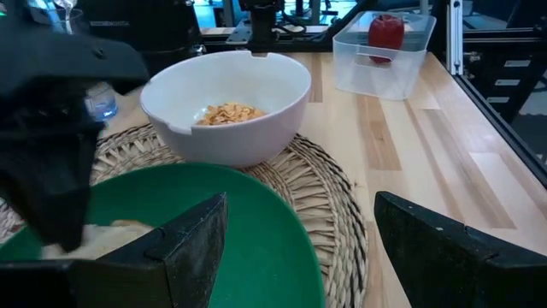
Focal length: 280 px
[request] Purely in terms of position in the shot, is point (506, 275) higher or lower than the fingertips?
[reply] Lower.
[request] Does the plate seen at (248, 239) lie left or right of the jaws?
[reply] Left.
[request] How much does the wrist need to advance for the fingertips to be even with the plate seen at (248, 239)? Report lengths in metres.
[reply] 0.108 m.
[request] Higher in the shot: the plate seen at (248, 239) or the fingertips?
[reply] The fingertips.
